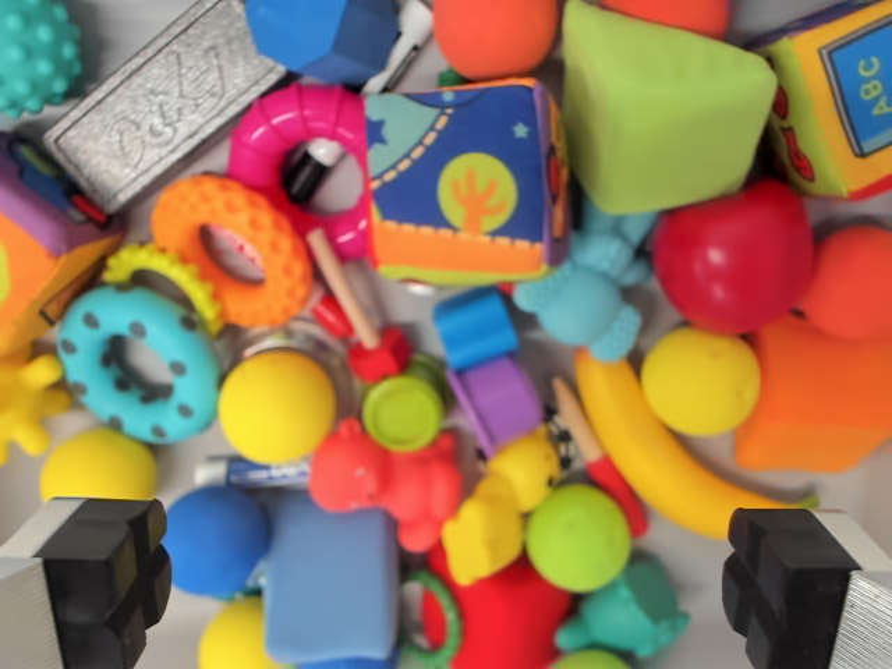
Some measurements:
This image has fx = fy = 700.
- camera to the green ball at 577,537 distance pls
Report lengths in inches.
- 16.0 inches
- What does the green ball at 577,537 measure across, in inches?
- 2.3 inches
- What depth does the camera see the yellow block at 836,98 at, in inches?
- 12.4 inches
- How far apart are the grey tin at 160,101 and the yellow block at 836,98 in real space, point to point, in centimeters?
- 32.6 centimeters
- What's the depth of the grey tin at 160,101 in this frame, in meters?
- 0.366 meters
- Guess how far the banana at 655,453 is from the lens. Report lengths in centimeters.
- 41.0 centimeters
